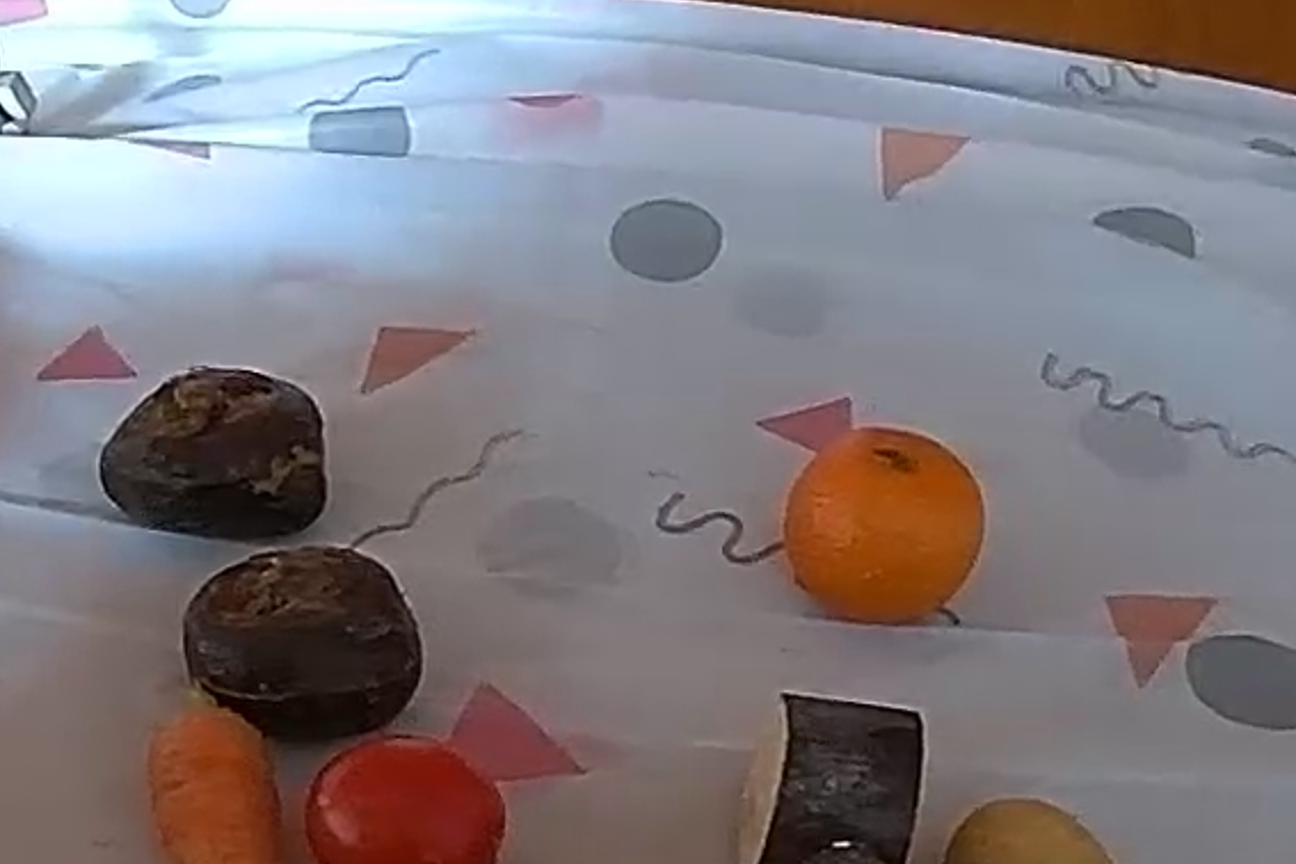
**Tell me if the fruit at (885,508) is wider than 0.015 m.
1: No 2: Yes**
2: Yes

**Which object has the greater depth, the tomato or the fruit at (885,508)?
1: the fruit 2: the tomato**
1: the fruit

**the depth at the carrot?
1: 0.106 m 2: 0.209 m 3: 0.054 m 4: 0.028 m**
2: 0.209 m

